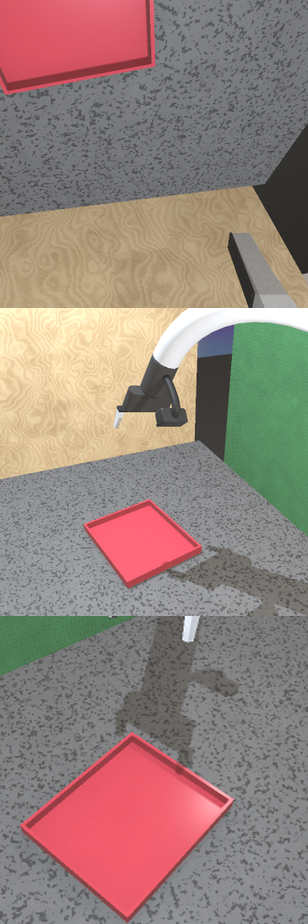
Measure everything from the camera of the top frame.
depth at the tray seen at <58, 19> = 36.1 centimeters
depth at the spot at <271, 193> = 269.5 centimeters
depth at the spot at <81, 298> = 60.5 centimeters
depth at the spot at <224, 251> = 72.6 centimeters
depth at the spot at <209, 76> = 49.0 centimeters
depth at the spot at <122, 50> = 41.3 centimeters
